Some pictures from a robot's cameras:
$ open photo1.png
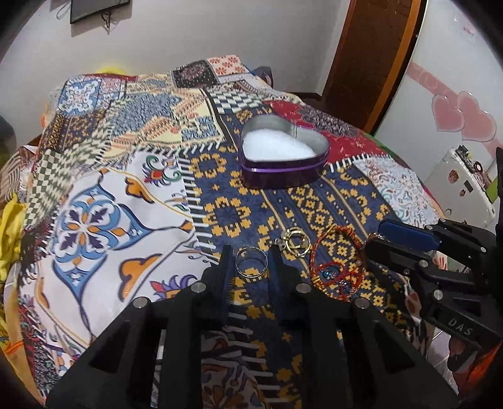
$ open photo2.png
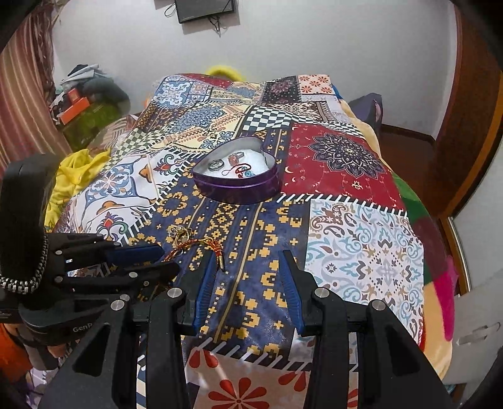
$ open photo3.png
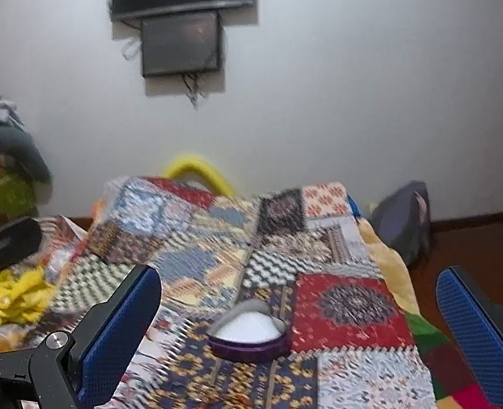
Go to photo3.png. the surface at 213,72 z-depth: 60.3 inches
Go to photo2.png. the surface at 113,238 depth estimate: 7.1 inches
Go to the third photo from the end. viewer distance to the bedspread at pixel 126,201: 5.6 inches
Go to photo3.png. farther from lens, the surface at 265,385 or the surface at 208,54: the surface at 208,54
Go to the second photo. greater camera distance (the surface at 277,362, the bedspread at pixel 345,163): the bedspread at pixel 345,163
